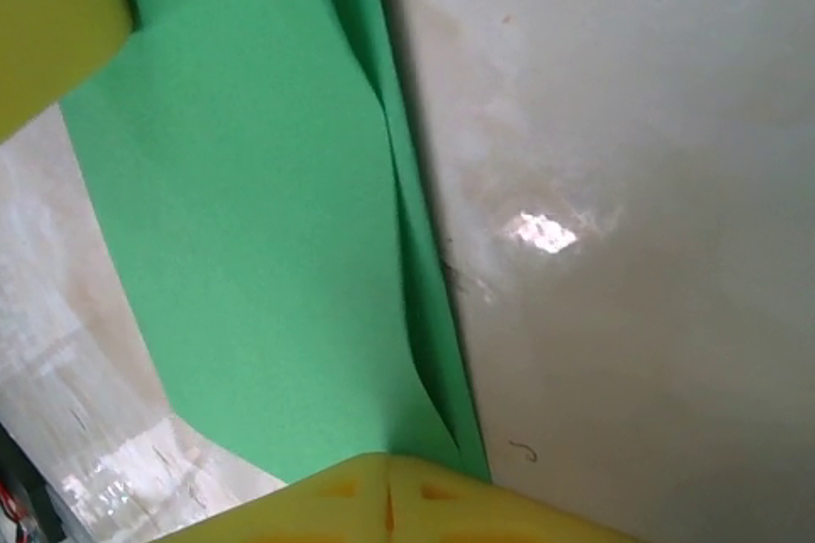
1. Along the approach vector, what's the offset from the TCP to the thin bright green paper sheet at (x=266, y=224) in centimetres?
1.3
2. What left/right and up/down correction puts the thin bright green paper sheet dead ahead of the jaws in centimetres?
left by 1.8, up by 3.5
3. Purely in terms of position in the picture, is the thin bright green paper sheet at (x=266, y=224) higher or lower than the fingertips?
higher
